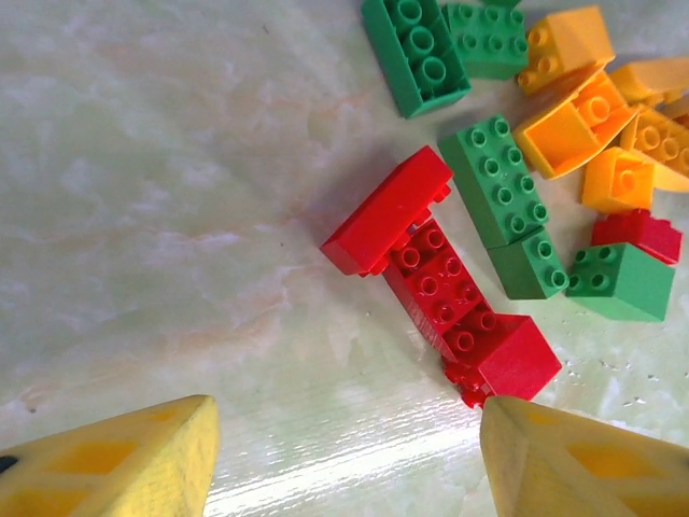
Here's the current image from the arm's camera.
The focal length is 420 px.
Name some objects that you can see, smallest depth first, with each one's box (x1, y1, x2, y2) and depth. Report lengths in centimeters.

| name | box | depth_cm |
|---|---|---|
| red toy brick | [320, 146, 452, 276] | 18.0 |
| red toy brick | [444, 308, 562, 407] | 19.5 |
| red toy brick | [383, 219, 490, 361] | 19.8 |
| green toy brick | [488, 228, 568, 299] | 20.9 |
| orange toy brick | [514, 68, 637, 179] | 21.3 |
| green toy brick | [362, 0, 470, 118] | 21.4 |
| green toy brick | [438, 115, 548, 249] | 21.7 |
| green toy brick | [566, 243, 675, 321] | 21.9 |
| green toy brick | [442, 3, 529, 80] | 22.2 |
| orange toy brick | [518, 5, 615, 95] | 22.3 |
| red toy brick | [592, 209, 683, 265] | 23.1 |
| orange toy brick | [610, 57, 689, 106] | 24.2 |
| orange toy brick | [581, 148, 657, 213] | 24.2 |
| orange toy brick | [620, 106, 689, 192] | 25.2 |

